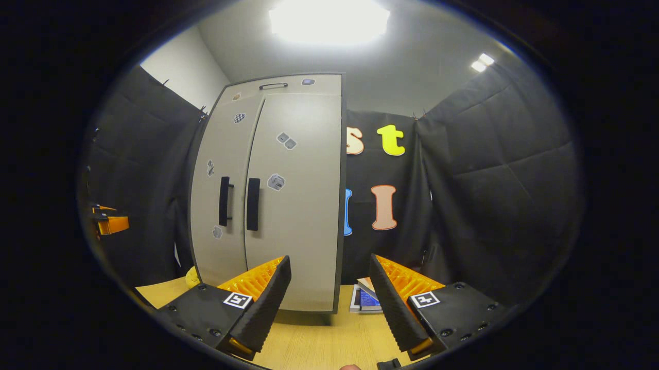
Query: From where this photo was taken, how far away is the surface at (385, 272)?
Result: 108 mm
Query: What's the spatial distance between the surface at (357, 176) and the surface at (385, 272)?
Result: 916 mm
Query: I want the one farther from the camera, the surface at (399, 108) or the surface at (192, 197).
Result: the surface at (399, 108)
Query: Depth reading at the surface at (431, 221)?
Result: 905 mm
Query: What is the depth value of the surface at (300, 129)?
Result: 455 mm
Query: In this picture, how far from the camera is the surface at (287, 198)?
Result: 424 mm
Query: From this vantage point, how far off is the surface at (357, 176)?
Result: 1002 mm
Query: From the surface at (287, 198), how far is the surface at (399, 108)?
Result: 1269 mm
